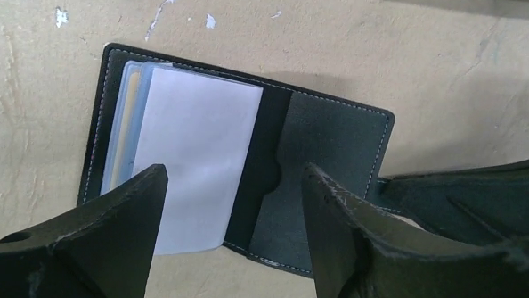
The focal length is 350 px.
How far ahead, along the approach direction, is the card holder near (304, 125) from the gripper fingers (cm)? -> 4.0
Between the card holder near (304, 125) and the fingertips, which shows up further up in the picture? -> the card holder near (304, 125)
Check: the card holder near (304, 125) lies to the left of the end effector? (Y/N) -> N
